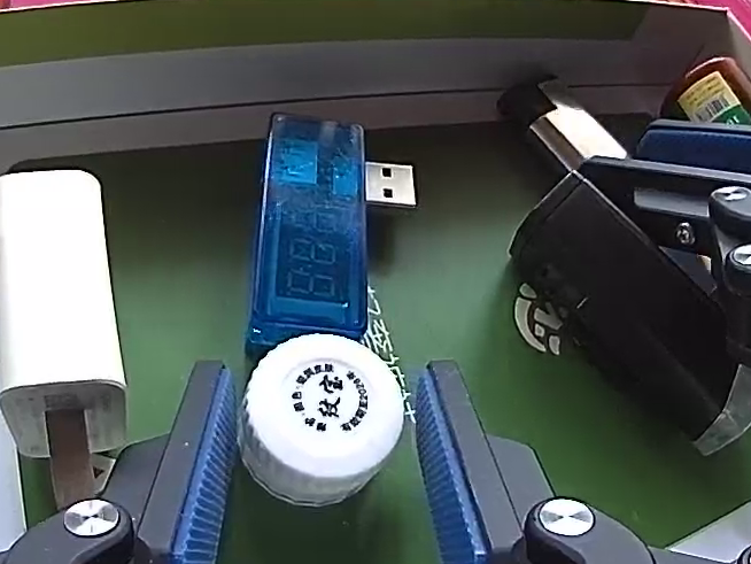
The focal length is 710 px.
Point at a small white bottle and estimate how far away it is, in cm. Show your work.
Position in the image: (324, 419)
Opposite edges: (243, 416), (406, 424)
Size in the image = √((406 - 243)² + (424 - 416)²) = 163 px
Physical size ≈ 2.7 cm
Distance = focal length × physical size / size in the image = 710 × 2.7 / 163 = 11.8 cm
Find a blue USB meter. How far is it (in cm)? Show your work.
Position in the image: (309, 248)
Opposite edges: (255, 236), (366, 245)
Size in the image = √((366 - 255)² + (245 - 236)²) = 111 px
Physical size ≈ 2.2 cm
Distance = focal length × physical size / size in the image = 710 × 2.2 / 111 = 14.1 cm
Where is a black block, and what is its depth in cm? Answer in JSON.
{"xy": [619, 315], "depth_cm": 13.9}
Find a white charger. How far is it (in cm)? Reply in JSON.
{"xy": [52, 291], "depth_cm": 10.1}
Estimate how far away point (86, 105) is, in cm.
15.8
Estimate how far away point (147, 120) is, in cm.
16.5
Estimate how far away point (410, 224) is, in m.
0.16
